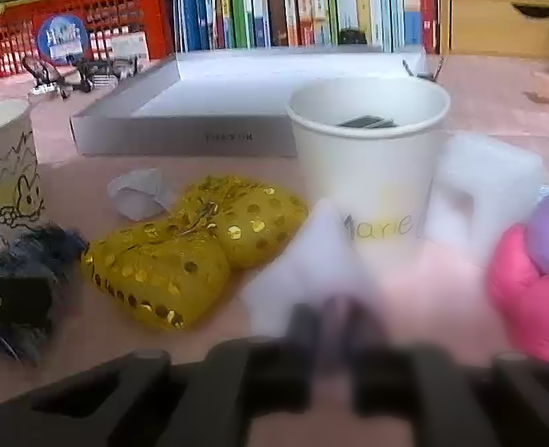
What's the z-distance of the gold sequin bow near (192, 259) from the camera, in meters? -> 0.224 metres
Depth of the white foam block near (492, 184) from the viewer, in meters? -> 0.236 metres
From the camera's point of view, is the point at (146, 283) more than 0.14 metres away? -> yes
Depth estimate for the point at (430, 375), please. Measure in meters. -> 0.081 metres
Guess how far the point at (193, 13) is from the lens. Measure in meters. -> 0.661 metres
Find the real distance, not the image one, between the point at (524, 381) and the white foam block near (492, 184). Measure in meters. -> 0.182 metres
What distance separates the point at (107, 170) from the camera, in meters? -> 0.398 metres
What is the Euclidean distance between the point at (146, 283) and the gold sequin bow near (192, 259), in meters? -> 0.024 metres
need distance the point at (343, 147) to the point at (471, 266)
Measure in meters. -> 0.104 metres
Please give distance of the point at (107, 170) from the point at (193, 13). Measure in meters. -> 0.361 metres
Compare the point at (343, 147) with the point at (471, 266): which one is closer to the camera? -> the point at (343, 147)
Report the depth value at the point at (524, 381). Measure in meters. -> 0.073 metres
